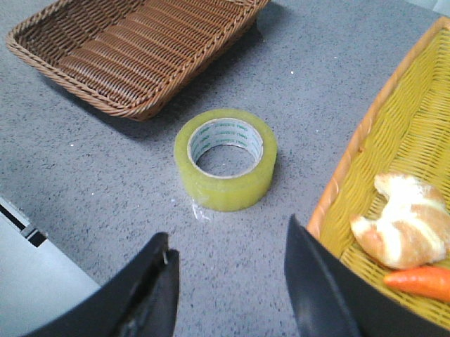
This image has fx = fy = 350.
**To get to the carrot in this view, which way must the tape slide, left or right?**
Right

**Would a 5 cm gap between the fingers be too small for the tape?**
Yes

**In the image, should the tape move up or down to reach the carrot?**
Down

